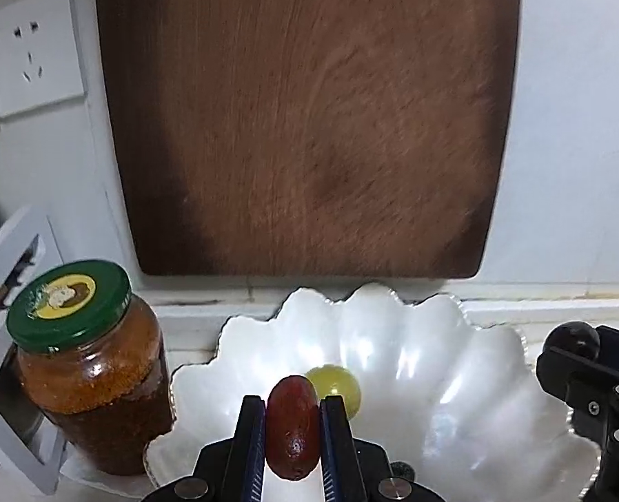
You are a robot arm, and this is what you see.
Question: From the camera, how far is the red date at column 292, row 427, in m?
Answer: 0.109 m

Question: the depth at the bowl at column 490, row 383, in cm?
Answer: 30.3 cm

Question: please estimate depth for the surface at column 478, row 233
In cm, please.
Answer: 29.6 cm

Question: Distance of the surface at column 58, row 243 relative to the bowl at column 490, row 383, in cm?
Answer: 38.8 cm

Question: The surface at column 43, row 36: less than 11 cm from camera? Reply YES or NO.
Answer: NO

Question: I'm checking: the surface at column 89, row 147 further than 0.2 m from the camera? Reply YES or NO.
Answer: YES

